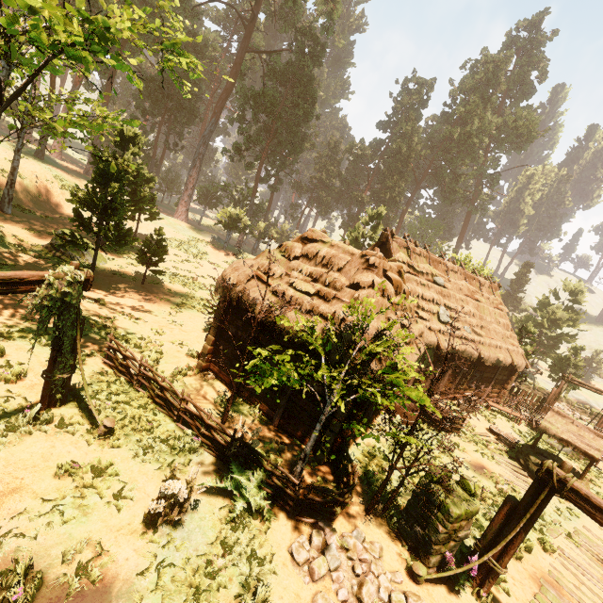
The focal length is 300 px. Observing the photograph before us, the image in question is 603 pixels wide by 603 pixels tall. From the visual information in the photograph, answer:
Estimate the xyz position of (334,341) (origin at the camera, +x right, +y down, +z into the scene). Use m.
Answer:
(0.91, 1.12, 8.47)

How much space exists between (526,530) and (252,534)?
232 inches

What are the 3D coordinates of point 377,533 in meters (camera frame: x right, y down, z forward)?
(1.89, 5.78, 7.50)

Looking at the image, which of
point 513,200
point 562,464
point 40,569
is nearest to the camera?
point 40,569

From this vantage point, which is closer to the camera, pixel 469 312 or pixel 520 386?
pixel 469 312

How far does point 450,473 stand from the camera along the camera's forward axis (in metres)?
7.48

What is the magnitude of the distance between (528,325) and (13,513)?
32.0m

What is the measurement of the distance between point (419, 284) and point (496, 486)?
31.4 feet

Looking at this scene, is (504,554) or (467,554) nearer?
(504,554)

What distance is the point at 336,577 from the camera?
19.7 ft

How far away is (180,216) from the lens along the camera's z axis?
4019 cm

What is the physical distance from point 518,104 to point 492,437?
70.7 metres

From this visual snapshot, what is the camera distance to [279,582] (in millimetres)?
5633

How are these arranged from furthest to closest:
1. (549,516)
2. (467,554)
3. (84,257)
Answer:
(84,257), (549,516), (467,554)

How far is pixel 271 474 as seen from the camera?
7188 millimetres

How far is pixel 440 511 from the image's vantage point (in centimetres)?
691

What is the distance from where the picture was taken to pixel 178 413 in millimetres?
8586

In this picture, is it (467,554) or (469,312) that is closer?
(467,554)

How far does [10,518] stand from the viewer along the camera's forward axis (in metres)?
5.12

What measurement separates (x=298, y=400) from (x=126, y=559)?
18.3ft

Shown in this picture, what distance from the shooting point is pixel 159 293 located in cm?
1823

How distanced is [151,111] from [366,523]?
168 ft

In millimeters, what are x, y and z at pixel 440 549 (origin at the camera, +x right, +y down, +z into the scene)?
(3185, 5690, 6910)
